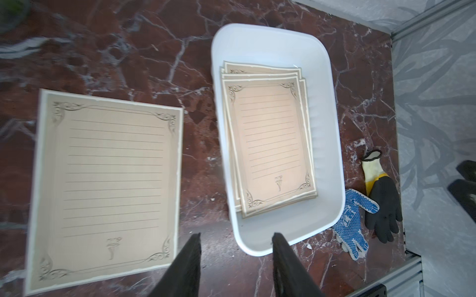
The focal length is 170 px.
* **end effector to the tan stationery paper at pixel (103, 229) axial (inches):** 4.3
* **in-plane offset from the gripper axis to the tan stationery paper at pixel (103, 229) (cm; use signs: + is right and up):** -20.0, -12.7
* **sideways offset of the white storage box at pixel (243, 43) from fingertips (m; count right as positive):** 0.013
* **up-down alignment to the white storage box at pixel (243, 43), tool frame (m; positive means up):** 0.109
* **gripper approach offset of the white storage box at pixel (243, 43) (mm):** 285
